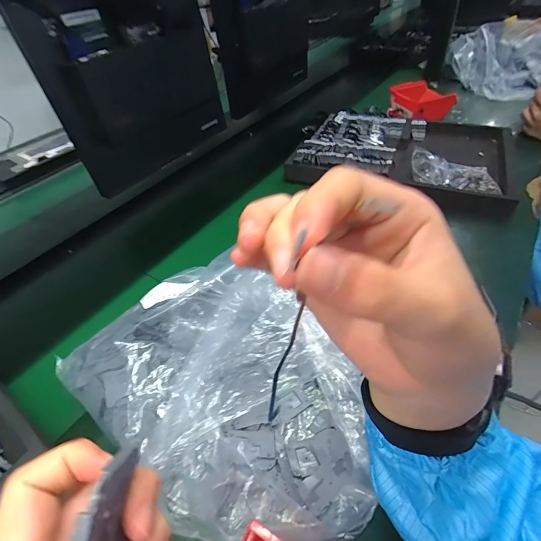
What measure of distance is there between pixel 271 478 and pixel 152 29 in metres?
0.710

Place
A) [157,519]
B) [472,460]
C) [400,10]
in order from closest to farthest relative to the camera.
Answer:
[157,519] → [472,460] → [400,10]

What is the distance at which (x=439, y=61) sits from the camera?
943 millimetres

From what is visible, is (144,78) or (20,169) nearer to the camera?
(144,78)

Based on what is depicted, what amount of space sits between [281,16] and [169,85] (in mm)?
377

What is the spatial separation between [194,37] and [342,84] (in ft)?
2.722

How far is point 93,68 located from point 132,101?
88 mm

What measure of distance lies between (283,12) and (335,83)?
57.6 cm

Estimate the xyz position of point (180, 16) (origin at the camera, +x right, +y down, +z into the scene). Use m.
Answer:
(-0.170, -0.481, 0.612)

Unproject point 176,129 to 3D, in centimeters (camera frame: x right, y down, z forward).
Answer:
(-20.5, -30.8, 70.7)

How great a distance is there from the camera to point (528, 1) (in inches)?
49.39

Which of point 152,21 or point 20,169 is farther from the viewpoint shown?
point 20,169

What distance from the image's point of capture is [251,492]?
0.983 feet

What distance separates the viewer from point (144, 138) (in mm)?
652

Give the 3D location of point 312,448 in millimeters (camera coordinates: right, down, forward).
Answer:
(43, 182, 331)

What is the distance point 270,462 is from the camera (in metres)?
0.317

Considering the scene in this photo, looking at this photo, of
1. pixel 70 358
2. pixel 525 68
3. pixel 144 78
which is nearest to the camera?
pixel 70 358

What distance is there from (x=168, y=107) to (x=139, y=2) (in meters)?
0.174

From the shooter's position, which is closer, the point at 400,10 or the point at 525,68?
the point at 525,68

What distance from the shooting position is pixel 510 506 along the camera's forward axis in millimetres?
199

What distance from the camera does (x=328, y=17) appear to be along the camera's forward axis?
1745 millimetres

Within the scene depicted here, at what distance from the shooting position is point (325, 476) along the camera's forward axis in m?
0.311

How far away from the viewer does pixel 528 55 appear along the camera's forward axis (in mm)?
744
